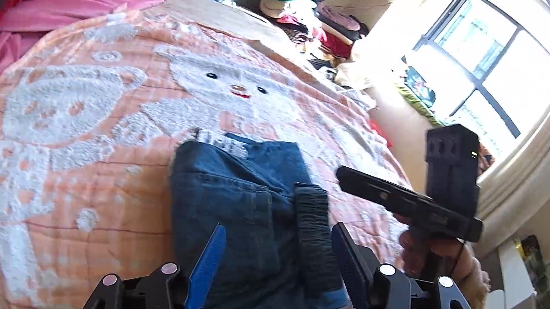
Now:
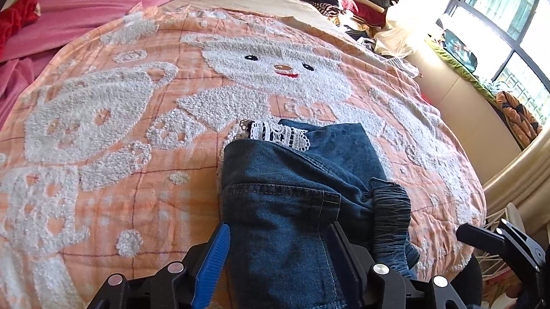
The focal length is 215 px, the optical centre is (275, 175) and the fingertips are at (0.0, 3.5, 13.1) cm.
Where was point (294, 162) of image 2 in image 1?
[231, 163]
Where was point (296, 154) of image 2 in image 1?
[233, 158]
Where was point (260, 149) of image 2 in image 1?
[205, 149]
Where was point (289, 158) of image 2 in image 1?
[228, 160]
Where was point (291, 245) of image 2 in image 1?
[225, 232]
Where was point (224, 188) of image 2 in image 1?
[172, 178]
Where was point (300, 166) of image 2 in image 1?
[236, 167]
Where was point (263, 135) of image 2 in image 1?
[207, 141]
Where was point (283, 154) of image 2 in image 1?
[223, 156]
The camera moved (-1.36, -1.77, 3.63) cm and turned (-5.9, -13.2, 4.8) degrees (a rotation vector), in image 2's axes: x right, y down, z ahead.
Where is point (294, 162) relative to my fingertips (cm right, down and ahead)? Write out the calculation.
Match in image 1: (231, 163)
Lens distortion: too large to triangulate
Estimated depth ≈ 17.2 cm
Right of the camera = (x - centre x) × depth / focal length = (294 - 275) × 17.2 / 215 = 1.5 cm
Down from the camera = (y - centre y) × depth / focal length = (162 - 175) × 17.2 / 215 = -1.0 cm
From the fingertips = (right, down, depth) - fingertips = (1.5, -1.0, 17.2) - (0.0, 3.5, 13.1) = (1.5, -4.5, 4.1) cm
Would the fingertips close on that exact spot? no
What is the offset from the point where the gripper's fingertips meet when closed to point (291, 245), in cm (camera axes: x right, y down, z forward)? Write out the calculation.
Match in image 1: (225, 232)
Lens distortion: small
Corrected for the turn = (225, 232) rotated by (5.9, 13.2, -4.8) degrees = (280, 209)
Disparity in y = 209 - 245 = -36 px
Pixels from centre = 209 - 175 = 34 px
Depth = (focal length × move down - pixels from centre × move ahead) / disparity = (215 × (-1.77) - 34 × 3.63) / (-36) = (-380.55 - 123.42) / (-36) = -503.97 / (-36) = 14.0 cm
Right of the camera ≈ 1.1 cm
Down from the camera ≈ 4.7 cm
From the fingertips = (right, down, depth) - fingertips = (1.1, 4.7, 14.0) - (0.0, 3.5, 13.1) = (1.1, 1.2, 0.9) cm
Would the fingertips close on that exact spot? maybe
